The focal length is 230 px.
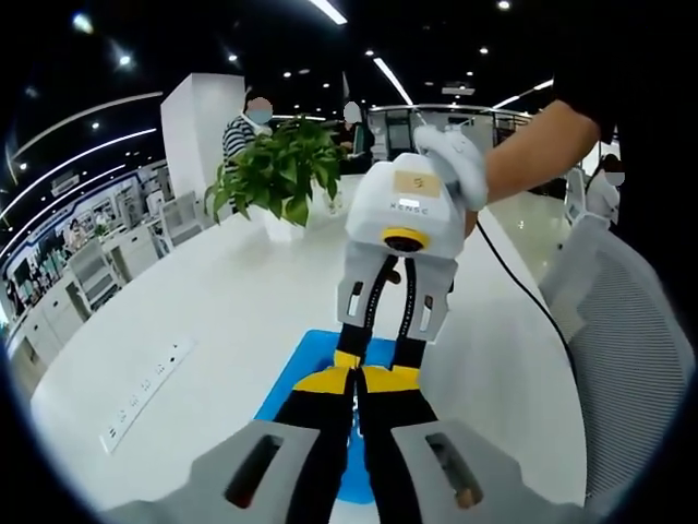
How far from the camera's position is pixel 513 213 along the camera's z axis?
3.02 metres

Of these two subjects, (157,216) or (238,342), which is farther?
(157,216)

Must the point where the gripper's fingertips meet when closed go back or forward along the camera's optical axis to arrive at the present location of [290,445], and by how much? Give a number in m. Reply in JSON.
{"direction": "back", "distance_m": 0.070}

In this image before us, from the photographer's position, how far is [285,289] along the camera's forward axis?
0.43 m

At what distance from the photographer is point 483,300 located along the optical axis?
0.34 m

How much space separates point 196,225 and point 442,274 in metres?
2.56

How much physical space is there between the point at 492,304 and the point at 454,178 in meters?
0.29

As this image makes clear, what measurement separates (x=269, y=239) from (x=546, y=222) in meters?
3.88

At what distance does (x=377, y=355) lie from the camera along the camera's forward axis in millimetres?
242

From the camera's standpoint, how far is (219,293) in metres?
0.44

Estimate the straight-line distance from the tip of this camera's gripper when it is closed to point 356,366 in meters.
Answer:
0.05

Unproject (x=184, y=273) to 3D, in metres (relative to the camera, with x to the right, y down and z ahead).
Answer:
(-0.501, 0.031, 0.552)

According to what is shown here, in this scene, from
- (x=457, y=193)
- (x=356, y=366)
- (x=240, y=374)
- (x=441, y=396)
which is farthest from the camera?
(x=240, y=374)

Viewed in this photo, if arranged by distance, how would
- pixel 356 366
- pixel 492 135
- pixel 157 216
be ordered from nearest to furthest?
pixel 356 366 < pixel 157 216 < pixel 492 135

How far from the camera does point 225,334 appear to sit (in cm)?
33.1

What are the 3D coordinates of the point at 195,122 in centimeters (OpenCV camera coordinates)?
(-200.8, -178.4, 201.1)

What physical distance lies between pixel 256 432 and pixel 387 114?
6467 millimetres

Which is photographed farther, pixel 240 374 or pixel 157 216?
pixel 157 216

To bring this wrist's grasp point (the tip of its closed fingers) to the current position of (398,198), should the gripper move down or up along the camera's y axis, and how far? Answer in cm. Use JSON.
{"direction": "up", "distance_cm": 9.1}

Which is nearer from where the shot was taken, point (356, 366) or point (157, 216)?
point (356, 366)

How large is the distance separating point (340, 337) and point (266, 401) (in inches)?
4.03

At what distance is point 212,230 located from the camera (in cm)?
90.5

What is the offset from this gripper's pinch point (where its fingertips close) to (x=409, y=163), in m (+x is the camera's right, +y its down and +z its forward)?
(0.028, -0.115, 0.003)

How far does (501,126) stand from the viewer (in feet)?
13.83

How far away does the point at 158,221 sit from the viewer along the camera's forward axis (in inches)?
71.20

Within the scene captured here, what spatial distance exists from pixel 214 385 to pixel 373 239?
0.954 feet

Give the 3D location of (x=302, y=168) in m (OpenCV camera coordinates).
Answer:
(-0.121, -0.225, 0.510)
